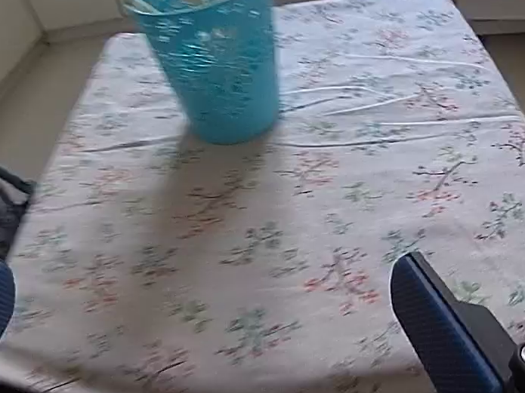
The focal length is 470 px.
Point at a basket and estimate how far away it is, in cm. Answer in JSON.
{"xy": [214, 50], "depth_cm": 38.7}
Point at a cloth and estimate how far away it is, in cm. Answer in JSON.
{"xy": [189, 279], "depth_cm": 35.8}
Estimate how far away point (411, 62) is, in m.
0.478
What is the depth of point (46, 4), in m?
1.671
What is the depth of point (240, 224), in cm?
38.8
